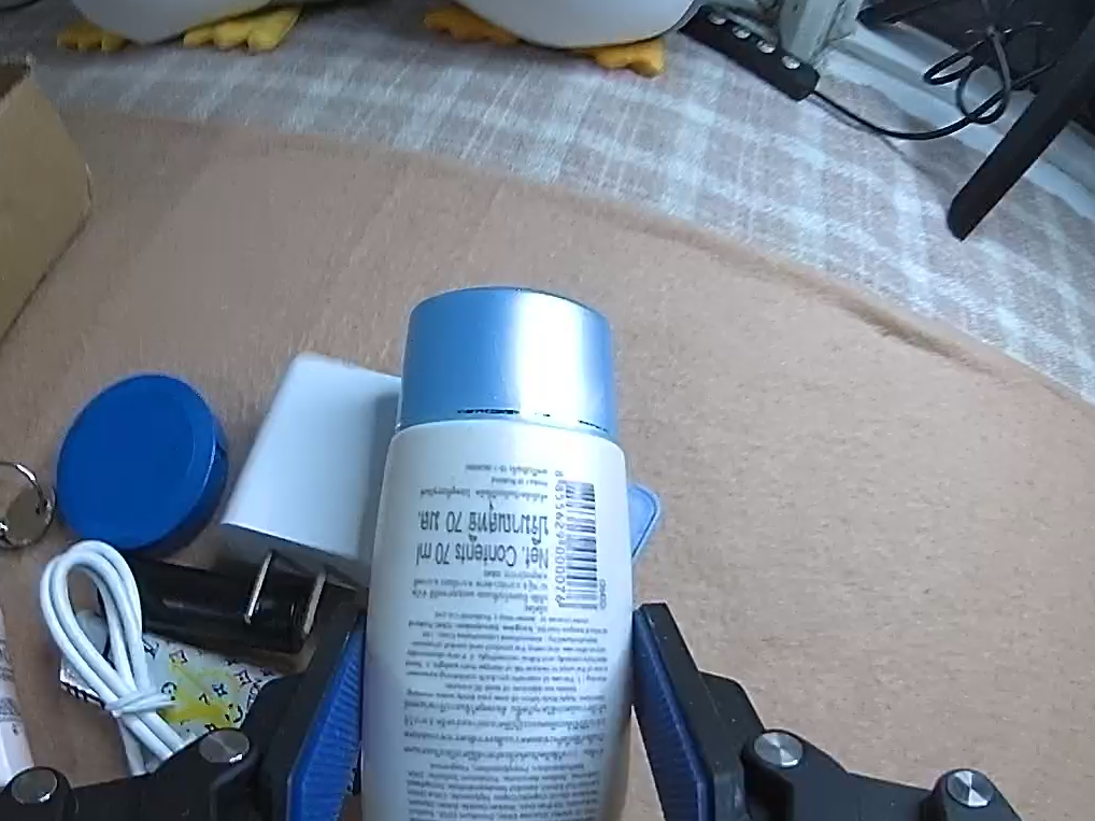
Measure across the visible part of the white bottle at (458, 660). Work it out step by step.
Actual size ≈ 4.3 cm
Edge pixels: (366, 658), (629, 665)
Apparent size = √((629 − 366)² + (665 − 658)²) = 263 px
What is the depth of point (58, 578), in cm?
12.0
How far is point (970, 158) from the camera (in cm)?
24.3
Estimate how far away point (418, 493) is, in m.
0.109
